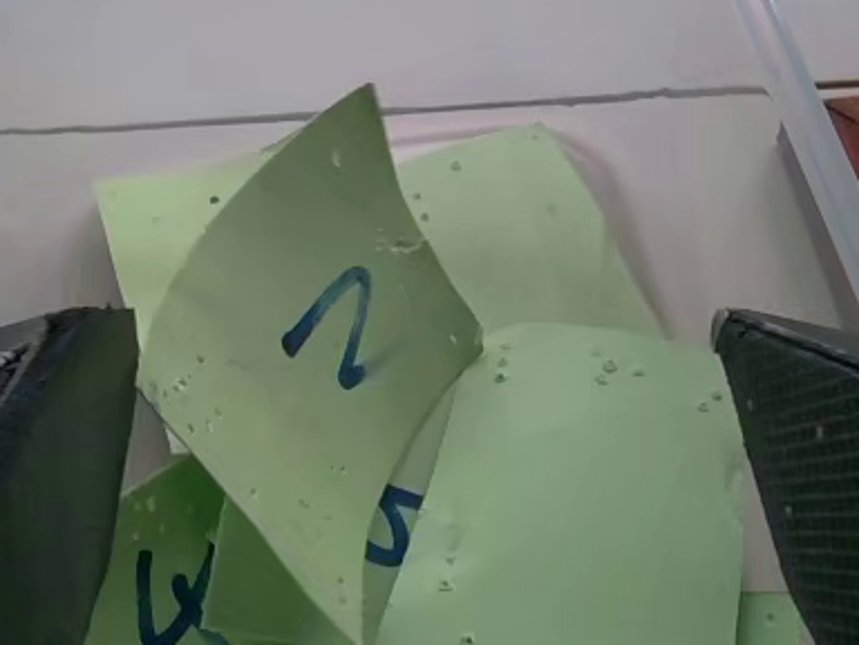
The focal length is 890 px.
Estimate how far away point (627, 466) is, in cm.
14.2
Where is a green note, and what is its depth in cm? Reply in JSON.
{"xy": [571, 471], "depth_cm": 14.2}
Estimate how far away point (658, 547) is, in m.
0.13
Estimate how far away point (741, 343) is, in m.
0.10
